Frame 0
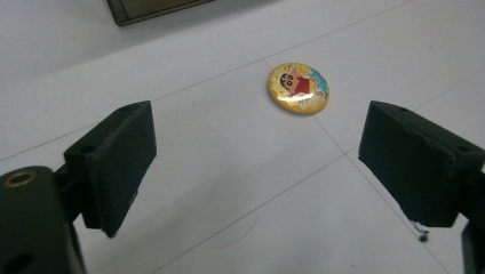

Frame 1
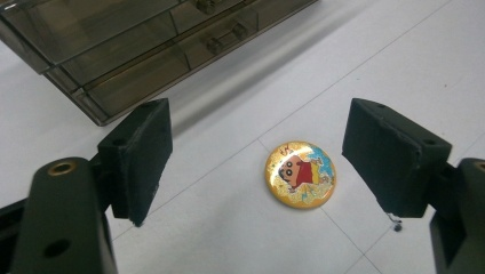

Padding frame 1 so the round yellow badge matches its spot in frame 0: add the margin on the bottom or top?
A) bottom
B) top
A)
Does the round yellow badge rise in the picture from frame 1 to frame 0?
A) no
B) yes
B)
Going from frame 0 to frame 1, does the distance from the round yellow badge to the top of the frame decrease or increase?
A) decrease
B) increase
B)
